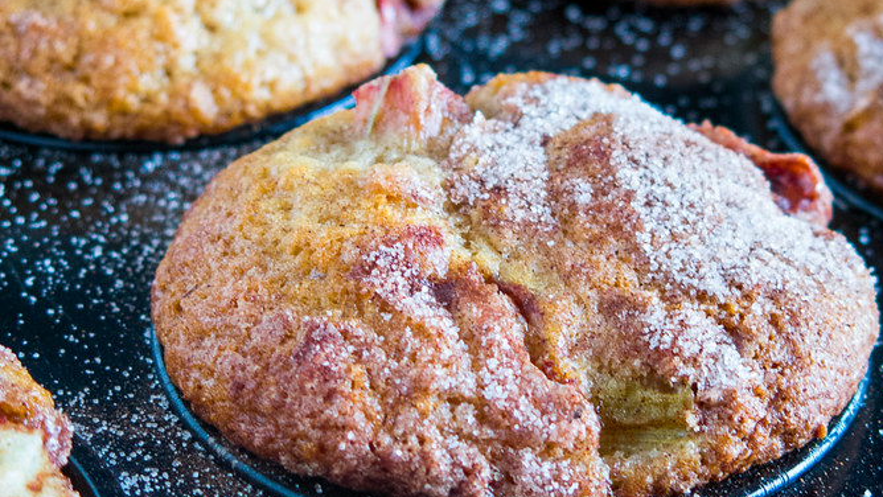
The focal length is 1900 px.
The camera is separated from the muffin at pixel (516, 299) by 20.7 cm.
